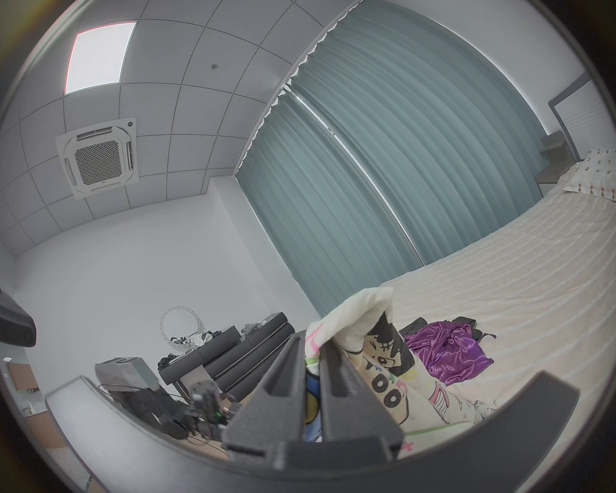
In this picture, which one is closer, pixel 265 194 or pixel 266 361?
pixel 266 361

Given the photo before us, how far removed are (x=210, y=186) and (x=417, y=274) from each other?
3082 millimetres

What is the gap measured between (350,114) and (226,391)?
9.999ft

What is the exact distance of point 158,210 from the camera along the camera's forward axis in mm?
2003

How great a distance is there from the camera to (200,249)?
7.188 feet

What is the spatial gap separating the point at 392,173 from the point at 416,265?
0.861 metres

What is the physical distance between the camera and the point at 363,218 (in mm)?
1585

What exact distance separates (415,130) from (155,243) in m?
3.239

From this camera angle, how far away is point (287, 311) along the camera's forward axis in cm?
221.2

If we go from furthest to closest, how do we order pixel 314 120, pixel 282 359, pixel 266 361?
pixel 266 361, pixel 314 120, pixel 282 359

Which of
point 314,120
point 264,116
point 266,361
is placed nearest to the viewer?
point 314,120

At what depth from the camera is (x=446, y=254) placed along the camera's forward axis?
1.186 meters

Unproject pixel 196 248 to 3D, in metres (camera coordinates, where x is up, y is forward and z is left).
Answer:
(-0.023, 2.161, 1.638)

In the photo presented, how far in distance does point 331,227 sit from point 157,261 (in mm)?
2322

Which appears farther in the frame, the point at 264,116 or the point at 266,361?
the point at 264,116

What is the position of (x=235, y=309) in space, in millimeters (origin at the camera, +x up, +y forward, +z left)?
(-867, 2109, 1012)

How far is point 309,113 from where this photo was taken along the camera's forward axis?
1528 millimetres

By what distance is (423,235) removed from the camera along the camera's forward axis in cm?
128.0

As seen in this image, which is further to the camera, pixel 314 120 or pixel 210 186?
pixel 210 186

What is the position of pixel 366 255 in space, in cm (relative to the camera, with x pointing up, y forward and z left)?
(-9.1, 168.6, -61.3)

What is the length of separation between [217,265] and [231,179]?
1505 mm

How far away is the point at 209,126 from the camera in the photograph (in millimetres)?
1583

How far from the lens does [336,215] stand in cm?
176.3
